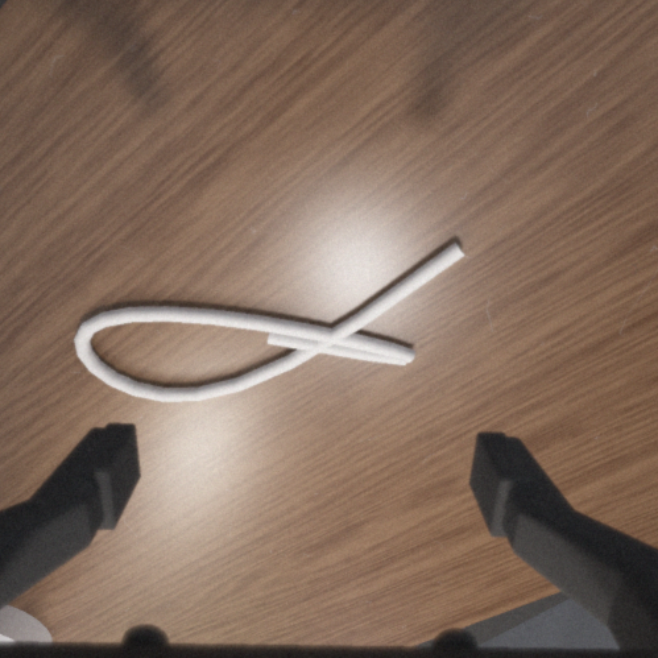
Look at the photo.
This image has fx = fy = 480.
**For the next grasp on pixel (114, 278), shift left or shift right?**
left

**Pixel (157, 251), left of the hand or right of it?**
left

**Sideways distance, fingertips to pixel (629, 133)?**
12.0 cm right

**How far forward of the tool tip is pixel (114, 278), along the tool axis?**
approximately 11.2 cm

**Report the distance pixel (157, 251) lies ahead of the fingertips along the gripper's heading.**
approximately 10.9 cm

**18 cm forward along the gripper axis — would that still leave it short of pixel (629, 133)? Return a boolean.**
false

